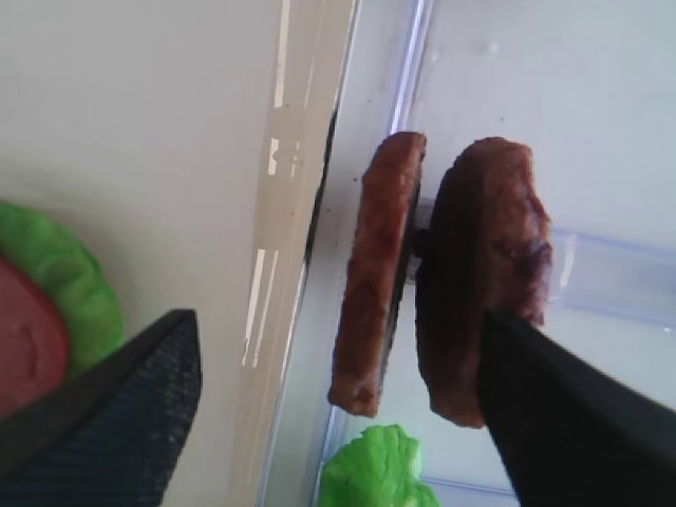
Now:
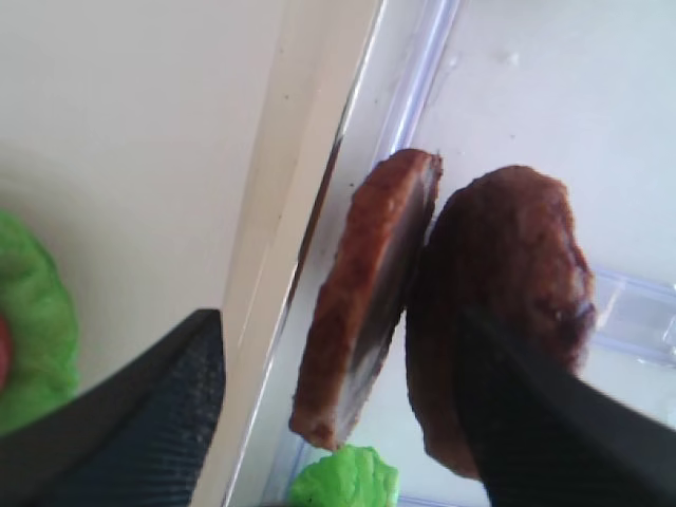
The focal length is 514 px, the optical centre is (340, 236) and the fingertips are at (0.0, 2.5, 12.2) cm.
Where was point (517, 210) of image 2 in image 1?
[484, 174]
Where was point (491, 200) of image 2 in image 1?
[467, 170]
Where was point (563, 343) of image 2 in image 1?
[521, 279]
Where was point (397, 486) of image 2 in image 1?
[418, 453]
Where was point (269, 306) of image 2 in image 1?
[288, 293]
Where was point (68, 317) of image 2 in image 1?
[113, 313]
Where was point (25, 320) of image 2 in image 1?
[79, 317]
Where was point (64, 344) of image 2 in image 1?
[112, 337]
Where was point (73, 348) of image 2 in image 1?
[119, 340]
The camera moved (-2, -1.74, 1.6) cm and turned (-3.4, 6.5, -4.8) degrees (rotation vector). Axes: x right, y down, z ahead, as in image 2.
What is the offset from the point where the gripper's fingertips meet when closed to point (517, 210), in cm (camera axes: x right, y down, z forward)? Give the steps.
Match in image 1: (484, 174)
Lens distortion: small
Without the rotation = (484, 174) rotated by (3.4, -6.5, 4.8) degrees = (430, 154)
Disparity in x = 430 - 517 = -87 px
Pixels from centre = 430 - 340 = 90 px
Depth = (focal length * move right - pixels from centre * move ahead) / disparity = (514 * (-2) - 90 * 1.6) / (-87) = (-1028 - 144) / (-87) = -1172 / (-87) = 13.5 cm
Right of the camera = (x - centre x) * depth / focal length = (517 - 340) * 13.5 / 514 = 4.6 cm
Down from the camera = (y - centre y) * depth / focal length = (210 - 236) * 13.5 / 514 = -0.7 cm
From the fingertips = (right, down, depth) - fingertips = (4.6, -0.7, 13.5) - (0.0, 2.5, 12.2) = (4.6, -3.2, 1.3) cm
Between the fingers? no
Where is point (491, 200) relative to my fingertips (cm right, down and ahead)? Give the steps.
Match in image 1: (467, 170)
Lens distortion: small
Without the rotation = (467, 170) rotated by (3.4, -6.5, 4.8) degrees = (414, 149)
Disparity in x = 414 - 491 = -77 px
Pixels from centre = 414 - 340 = 74 px
Depth = (focal length * move right - pixels from centre * move ahead) / disparity = (514 * (-2) - 74 * 1.6) / (-77) = (-1028 - 118.4) / (-77) = -1146.4 / (-77) = 14.9 cm
Right of the camera = (x - centre x) * depth / focal length = (491 - 340) * 14.9 / 514 = 4.4 cm
Down from the camera = (y - centre y) * depth / focal length = (200 - 236) * 14.9 / 514 = -1.0 cm
From the fingertips = (right, down, depth) - fingertips = (4.4, -1.0, 14.9) - (0.0, 2.5, 12.2) = (4.4, -3.5, 2.7) cm
Between the fingers? no
